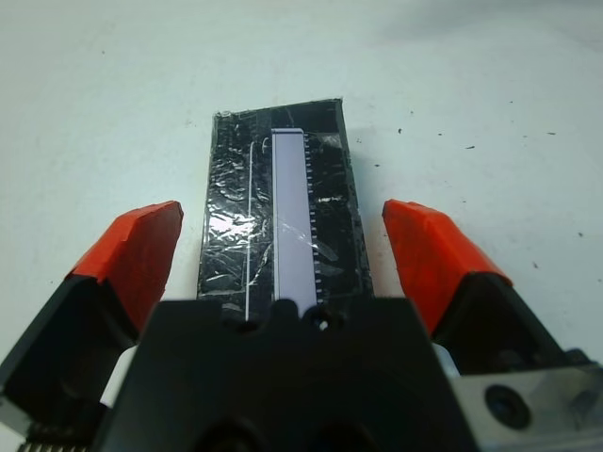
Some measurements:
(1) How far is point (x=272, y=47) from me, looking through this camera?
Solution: Roughly 172 millimetres.
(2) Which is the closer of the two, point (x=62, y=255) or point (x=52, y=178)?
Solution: The closer one is point (x=62, y=255).
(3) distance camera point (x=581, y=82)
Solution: The depth is 125 millimetres.
